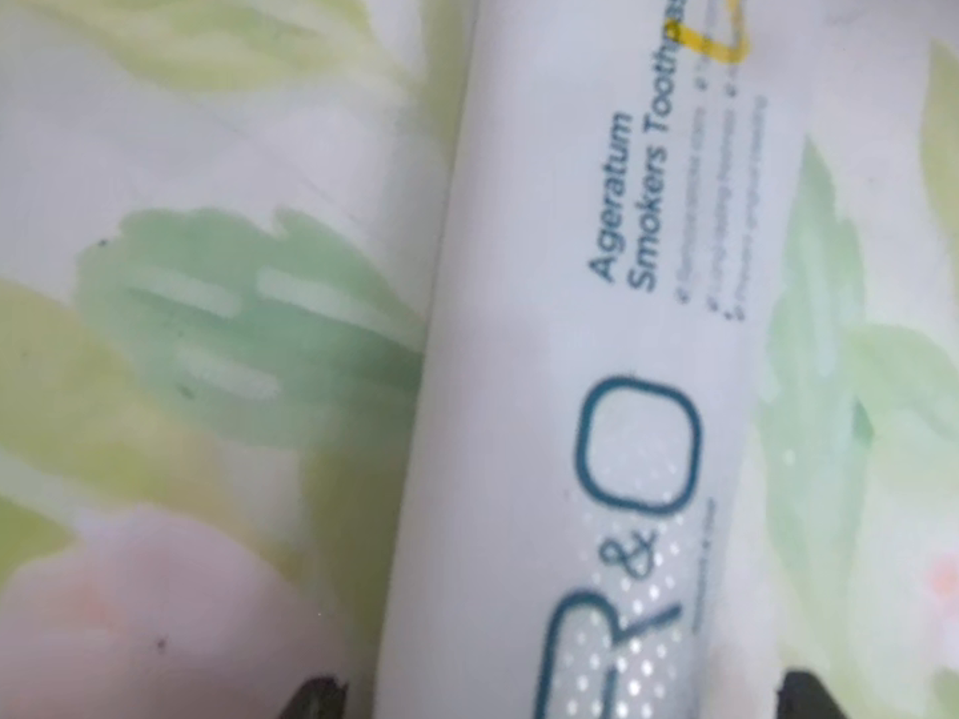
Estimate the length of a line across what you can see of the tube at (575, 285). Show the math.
True span ≈ 3.6 cm
Opposite edges: (439, 265), (767, 315)
Span in the image = √((767 - 439)² + (315 - 265)²) = 332 px
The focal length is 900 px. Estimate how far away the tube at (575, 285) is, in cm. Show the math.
Distance from the camera = focal length × true span / span in the image = 900 × 3.6 / 332 = 9.8 cm
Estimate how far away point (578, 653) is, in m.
0.082
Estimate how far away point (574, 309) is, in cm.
9.1
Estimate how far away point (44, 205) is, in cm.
9.1
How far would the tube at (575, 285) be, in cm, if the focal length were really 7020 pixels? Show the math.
Distance from the camera = focal length × true span / span in the image = 7020 × 3.6 / 332 = 76.1 cm
